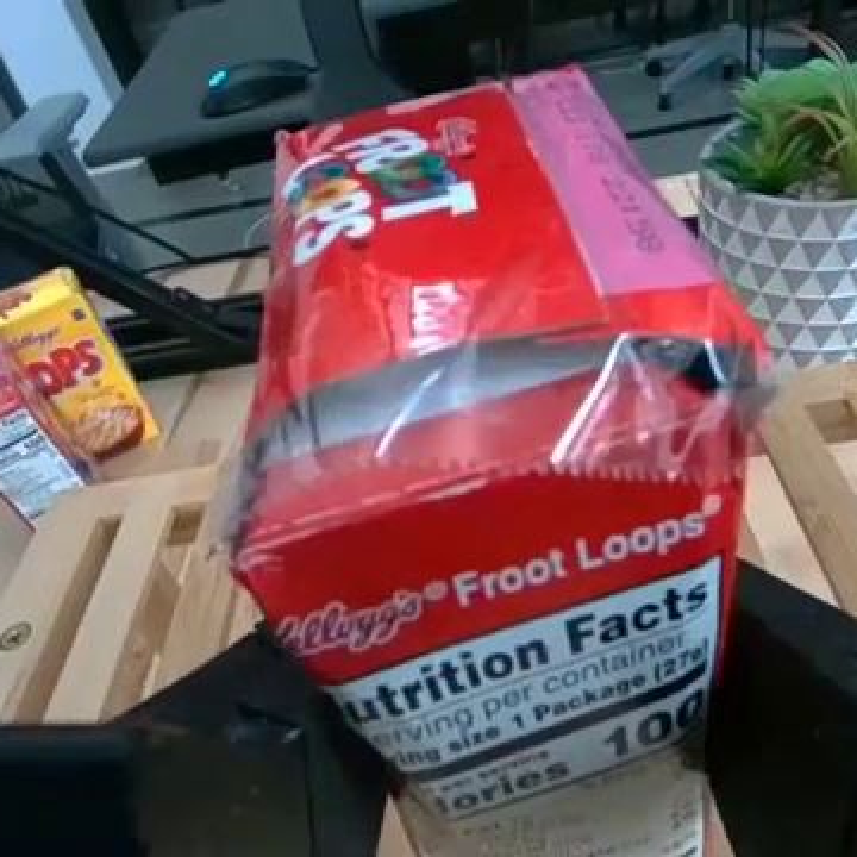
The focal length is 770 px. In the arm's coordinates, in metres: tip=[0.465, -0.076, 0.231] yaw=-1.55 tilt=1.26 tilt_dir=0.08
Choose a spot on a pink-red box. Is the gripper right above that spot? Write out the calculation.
Pink-red box: pixel (491, 405)
Going straight down, the gripper lands at: (545, 559)
Error right in the picture ≈ -0.001 m
Error up in the picture ≈ -0.028 m, ignoring height (the point only appears above the landing spot because of the viewpoint)
Picture right, in the arm's axes = (cos(yaw), sin(yaw)) = (cos(-1.55), sin(-1.55)) = (0.021, -1.000)
Picture up, in the arm's axes = (-sin(yaw), cos(yaw)) = (1.000, 0.021)
Move = error right × picture right + error up × picture up = -0.001 × (0.021, -1.000) + (-0.028) × (1.000, 0.021) = (-0.028, 0.000) m
New position = tip + move = (0.465, -0.076) + (-0.028, 0.000) = (0.437, -0.076) m
Distance to move = √((-0.028)² + 0.000²) = 0.028 m
Lined up (within 0.02 m)? 0.028 ≥ 0.02, so no
